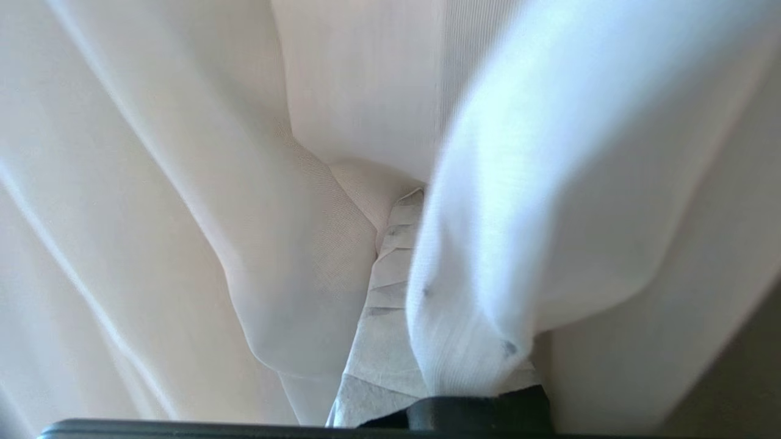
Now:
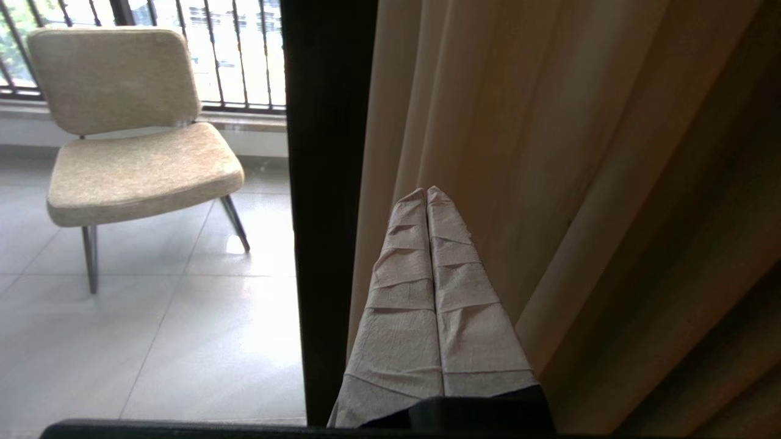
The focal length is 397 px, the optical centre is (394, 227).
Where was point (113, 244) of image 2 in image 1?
out of view
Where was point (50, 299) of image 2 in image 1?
out of view
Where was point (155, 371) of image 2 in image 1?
out of view
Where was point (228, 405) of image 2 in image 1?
out of view
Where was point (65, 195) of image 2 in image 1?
out of view
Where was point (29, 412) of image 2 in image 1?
out of view
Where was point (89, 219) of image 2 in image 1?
out of view
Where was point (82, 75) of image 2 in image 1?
out of view
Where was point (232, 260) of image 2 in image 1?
out of view
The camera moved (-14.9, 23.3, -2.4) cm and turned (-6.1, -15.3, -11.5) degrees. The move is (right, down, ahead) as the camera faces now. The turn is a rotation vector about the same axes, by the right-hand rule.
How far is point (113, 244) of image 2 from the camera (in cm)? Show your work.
Match in image 1: out of view, so can't triangulate
Estimated depth ≈ 162.8 cm
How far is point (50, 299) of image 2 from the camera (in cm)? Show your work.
Match in image 1: out of view, so can't triangulate
Estimated depth ≈ 141.7 cm
